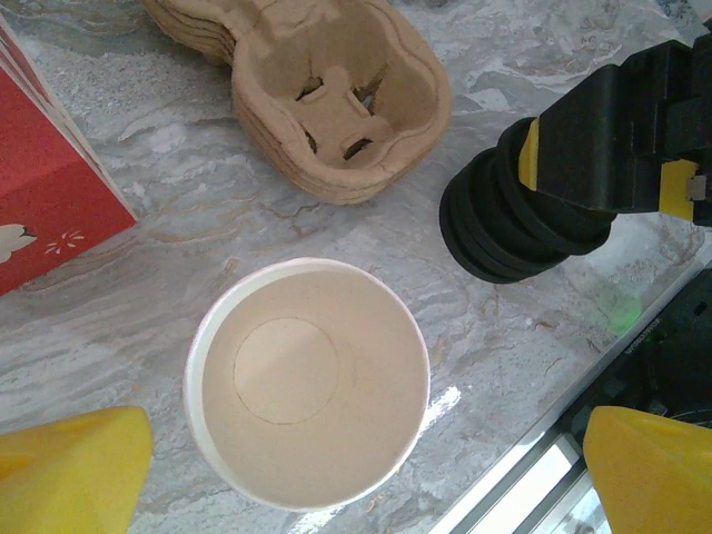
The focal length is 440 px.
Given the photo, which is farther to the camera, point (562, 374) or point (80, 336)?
point (562, 374)

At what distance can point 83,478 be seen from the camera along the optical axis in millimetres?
73

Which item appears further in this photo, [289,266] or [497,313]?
[497,313]

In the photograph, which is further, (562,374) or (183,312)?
(562,374)

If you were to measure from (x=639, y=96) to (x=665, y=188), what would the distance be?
39 mm

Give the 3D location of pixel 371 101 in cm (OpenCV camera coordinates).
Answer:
(0.6, -10.4, 27.4)

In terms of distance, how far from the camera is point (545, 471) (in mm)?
289

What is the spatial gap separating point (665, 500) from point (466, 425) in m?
0.222

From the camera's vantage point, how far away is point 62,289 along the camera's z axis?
0.237m

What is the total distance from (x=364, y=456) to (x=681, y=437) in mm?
116

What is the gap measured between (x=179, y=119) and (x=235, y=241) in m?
0.086

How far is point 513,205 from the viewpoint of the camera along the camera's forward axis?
0.807 ft

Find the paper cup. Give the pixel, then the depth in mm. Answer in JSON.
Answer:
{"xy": [306, 378], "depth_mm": 258}

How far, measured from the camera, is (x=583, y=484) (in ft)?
0.967

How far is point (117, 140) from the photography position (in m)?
0.260

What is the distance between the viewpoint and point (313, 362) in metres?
0.260

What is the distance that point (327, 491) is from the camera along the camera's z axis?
15.3cm

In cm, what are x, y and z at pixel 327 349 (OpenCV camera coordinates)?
(-2.0, 4.9, 26.2)

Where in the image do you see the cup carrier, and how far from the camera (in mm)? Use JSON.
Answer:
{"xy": [334, 100], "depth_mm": 269}
